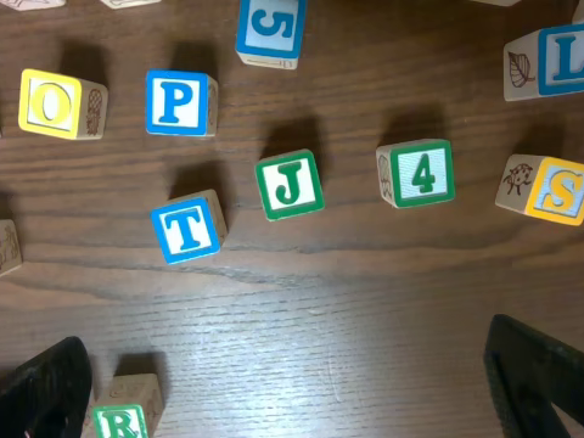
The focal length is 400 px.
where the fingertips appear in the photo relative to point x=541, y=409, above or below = Above.
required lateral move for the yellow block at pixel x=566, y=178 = Right.
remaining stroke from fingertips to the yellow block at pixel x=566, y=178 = 11.1 cm.
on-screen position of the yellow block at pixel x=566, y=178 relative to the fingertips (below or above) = Above.
